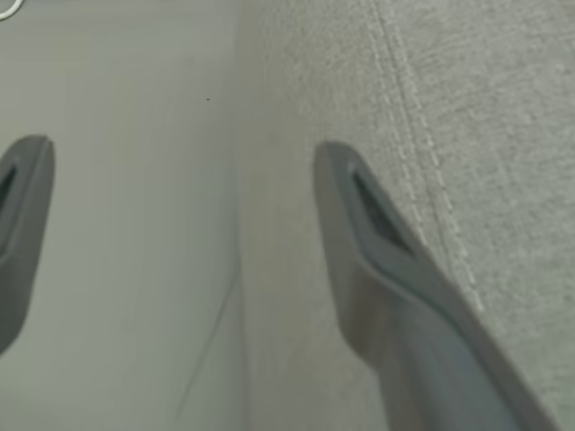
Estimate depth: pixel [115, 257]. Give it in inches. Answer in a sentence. Pixel [115, 257] is at a depth of 21.5 inches.
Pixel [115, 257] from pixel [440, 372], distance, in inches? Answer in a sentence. The real-world distance between pixel [115, 257] and pixel [440, 372] is approximately 19.6 inches.
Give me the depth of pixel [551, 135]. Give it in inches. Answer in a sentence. Pixel [551, 135] sits 6.8 inches from the camera.
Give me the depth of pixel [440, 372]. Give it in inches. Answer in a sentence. The camera sees pixel [440, 372] at a depth of 2.9 inches.
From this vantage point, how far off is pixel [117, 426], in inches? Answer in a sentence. The camera sees pixel [117, 426] at a depth of 18.6 inches.
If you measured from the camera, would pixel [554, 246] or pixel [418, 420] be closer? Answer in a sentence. Checking pixel [554, 246] against pixel [418, 420], the one with less depth is pixel [418, 420].
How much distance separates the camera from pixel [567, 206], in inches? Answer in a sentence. The estimated depth of pixel [567, 206] from the camera is 6.3 inches.
